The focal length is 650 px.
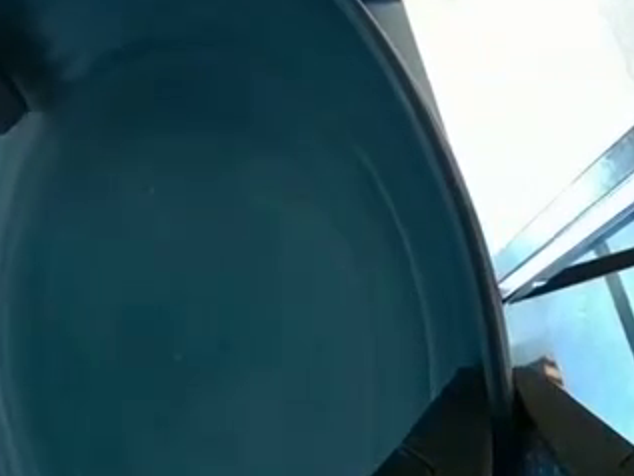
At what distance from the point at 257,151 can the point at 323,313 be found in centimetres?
3.7

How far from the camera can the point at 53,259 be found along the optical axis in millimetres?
182

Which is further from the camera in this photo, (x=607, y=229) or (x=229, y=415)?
(x=607, y=229)

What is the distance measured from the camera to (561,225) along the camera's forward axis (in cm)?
19.8

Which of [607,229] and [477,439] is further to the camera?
[607,229]

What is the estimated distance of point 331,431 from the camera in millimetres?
141

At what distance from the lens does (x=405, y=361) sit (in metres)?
0.13

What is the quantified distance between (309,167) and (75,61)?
0.221 ft

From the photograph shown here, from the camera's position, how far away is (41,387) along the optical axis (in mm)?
187

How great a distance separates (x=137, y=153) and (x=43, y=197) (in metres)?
0.03

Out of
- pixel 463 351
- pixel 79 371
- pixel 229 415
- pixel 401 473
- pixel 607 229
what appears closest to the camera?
pixel 401 473

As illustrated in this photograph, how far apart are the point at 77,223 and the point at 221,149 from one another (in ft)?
0.16

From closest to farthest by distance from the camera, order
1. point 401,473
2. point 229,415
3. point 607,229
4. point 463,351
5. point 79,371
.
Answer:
1. point 401,473
2. point 463,351
3. point 229,415
4. point 79,371
5. point 607,229

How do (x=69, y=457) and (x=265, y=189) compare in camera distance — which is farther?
(x=69, y=457)

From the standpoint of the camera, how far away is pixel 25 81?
175 millimetres

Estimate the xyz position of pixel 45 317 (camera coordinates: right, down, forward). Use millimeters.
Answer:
(-69, 21, 185)

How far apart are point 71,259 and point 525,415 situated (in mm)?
132

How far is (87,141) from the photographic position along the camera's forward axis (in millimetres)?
171

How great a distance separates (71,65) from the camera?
168 mm

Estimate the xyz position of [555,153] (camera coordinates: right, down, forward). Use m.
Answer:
(0.098, -0.036, 0.259)

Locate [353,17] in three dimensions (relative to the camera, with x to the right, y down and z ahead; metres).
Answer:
(0.006, -0.035, 0.108)

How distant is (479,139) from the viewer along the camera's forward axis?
327 millimetres

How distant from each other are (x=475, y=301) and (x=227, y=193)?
0.236 ft
